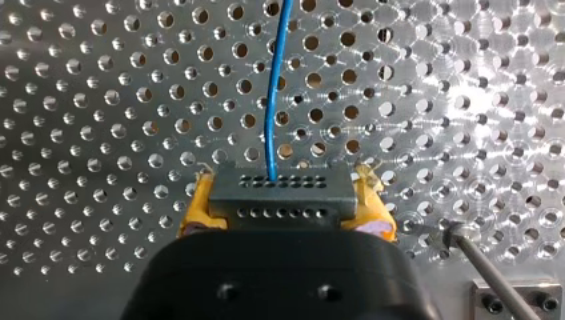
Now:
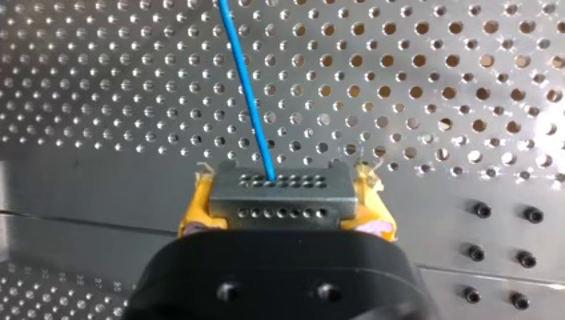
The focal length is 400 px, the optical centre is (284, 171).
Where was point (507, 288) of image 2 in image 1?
out of view
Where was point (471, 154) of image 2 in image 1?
hidden
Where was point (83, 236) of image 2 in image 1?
out of view
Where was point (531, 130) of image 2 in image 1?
hidden
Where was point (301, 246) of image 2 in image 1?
on the gripper
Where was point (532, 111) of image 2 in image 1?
hidden
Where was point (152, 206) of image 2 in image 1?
out of view
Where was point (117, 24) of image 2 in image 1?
out of view
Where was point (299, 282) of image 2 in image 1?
on the gripper
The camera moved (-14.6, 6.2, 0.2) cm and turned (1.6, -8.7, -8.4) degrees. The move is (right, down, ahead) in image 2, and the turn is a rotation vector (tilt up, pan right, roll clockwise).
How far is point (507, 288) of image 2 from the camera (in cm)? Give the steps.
In image 1: out of view, so can't triangulate
Estimated depth ≈ 27.0 cm
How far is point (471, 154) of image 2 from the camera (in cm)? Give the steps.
In image 1: hidden, so can't triangulate
Estimated depth ≈ 26.6 cm
